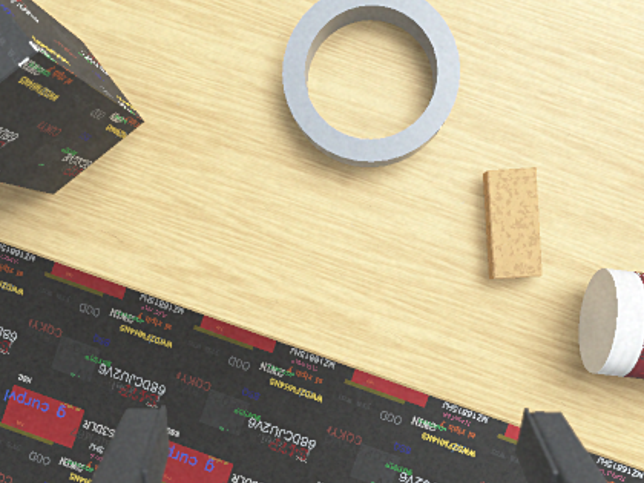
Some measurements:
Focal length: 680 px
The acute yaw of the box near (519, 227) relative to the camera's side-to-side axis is 86 degrees.
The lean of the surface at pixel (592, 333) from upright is 0 degrees.
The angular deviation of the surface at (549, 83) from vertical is 90 degrees.
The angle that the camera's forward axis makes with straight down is 4 degrees.
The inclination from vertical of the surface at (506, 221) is 90 degrees.
